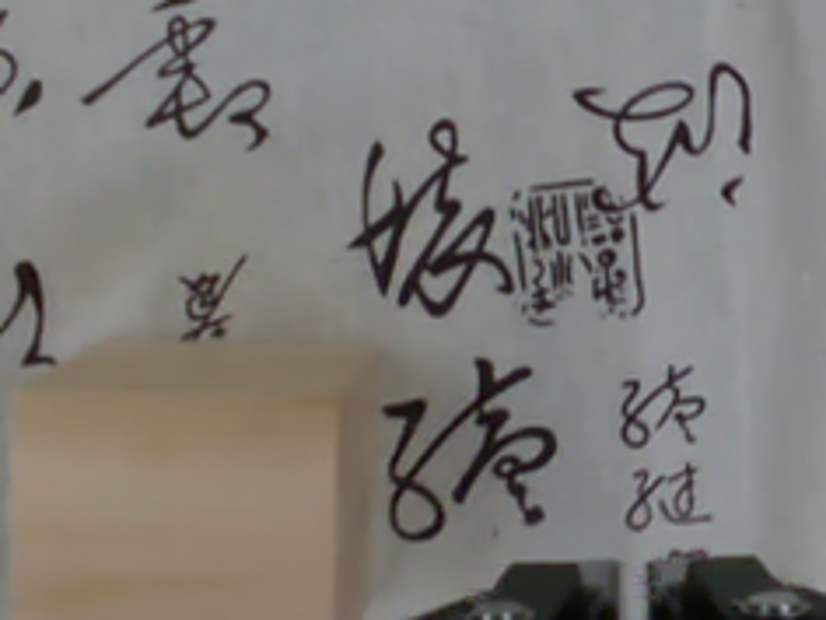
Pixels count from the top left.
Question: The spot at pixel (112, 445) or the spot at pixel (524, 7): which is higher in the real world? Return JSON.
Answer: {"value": "spot at pixel (112, 445)"}

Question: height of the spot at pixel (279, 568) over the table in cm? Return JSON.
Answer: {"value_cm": 5.7}

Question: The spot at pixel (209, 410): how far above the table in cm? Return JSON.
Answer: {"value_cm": 5.4}

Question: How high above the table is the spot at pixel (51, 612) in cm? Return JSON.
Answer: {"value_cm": 5.3}

